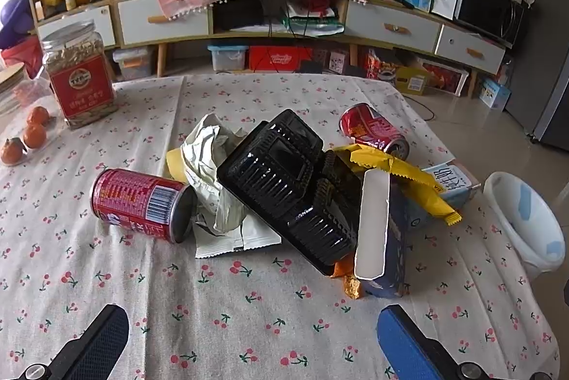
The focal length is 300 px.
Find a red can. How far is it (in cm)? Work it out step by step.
Position in the image: (148, 204)
Endpoints: (133, 230), (150, 175)
Size in the image = sqrt((150 - 133)^2 + (230 - 175)^2) = 58 px
Real size: about 4.7 cm
Depth = focal length * real size / size in the image = 300 * 4.7 / 58 = 24.3 cm
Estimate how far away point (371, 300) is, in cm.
22.6
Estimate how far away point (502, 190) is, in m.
0.38
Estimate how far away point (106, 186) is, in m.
0.23
